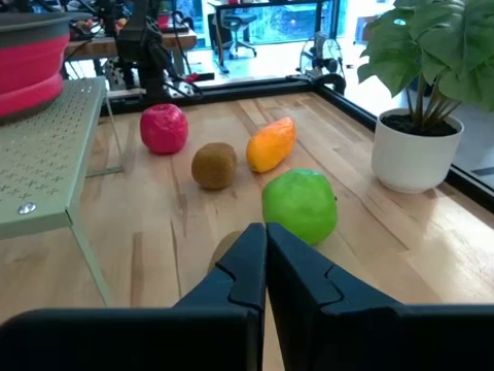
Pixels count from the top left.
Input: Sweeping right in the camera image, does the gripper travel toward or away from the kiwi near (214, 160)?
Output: away from
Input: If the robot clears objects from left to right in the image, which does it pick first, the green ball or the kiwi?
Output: the kiwi
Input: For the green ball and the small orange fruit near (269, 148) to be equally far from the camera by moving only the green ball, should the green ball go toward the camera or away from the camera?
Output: away from the camera
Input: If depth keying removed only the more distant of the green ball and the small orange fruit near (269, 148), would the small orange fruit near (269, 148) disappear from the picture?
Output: yes
